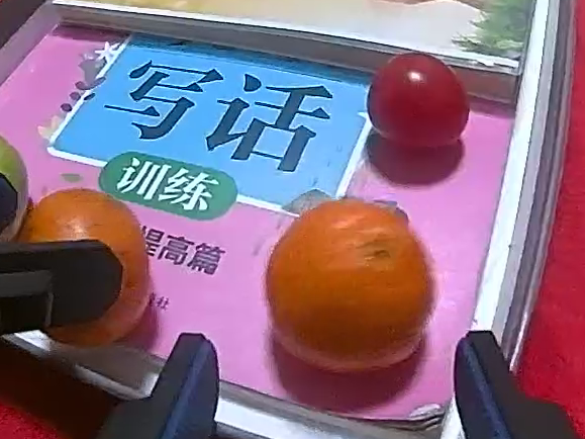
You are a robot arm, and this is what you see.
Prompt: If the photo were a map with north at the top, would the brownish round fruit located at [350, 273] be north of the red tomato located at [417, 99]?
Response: no

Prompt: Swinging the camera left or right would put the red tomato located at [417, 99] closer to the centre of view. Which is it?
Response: right

